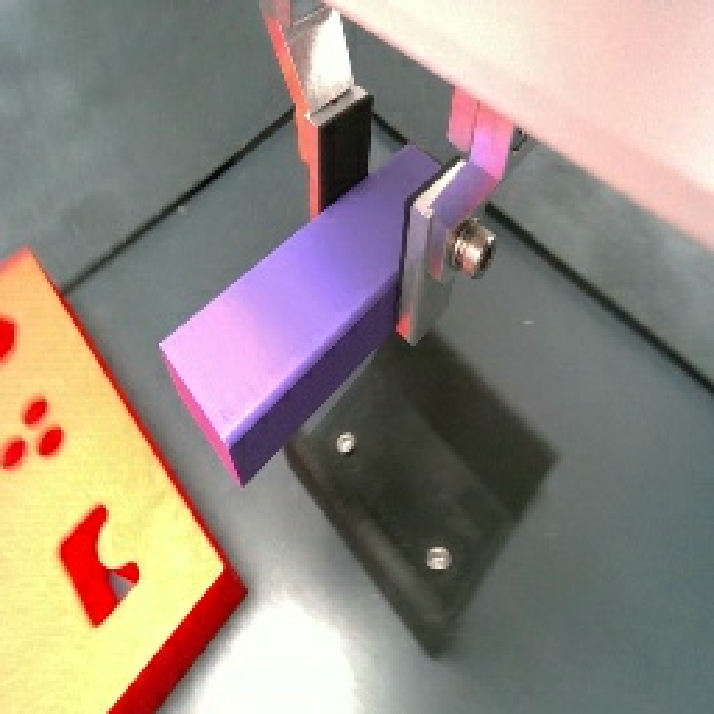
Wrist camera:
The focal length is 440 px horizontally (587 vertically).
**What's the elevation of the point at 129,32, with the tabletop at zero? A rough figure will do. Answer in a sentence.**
The point at 129,32 is 8 cm above the tabletop.

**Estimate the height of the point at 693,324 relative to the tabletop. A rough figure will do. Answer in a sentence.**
Measured up from the tabletop, the point at 693,324 is at 2 cm.

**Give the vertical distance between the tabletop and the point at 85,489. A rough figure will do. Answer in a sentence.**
Relative to the tabletop, the height of the point at 85,489 is 5 cm.

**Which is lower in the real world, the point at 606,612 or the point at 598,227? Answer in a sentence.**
The one that's lower is the point at 606,612.

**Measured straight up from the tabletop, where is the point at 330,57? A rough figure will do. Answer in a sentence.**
The point at 330,57 is 18 cm above the tabletop.

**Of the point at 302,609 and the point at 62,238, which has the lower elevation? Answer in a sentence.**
The one that's lower is the point at 302,609.

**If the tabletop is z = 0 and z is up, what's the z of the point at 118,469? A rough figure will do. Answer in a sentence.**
Measured up from the tabletop, the point at 118,469 is at 5 cm.

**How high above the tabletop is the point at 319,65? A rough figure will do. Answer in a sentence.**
Measured up from the tabletop, the point at 319,65 is at 18 cm.

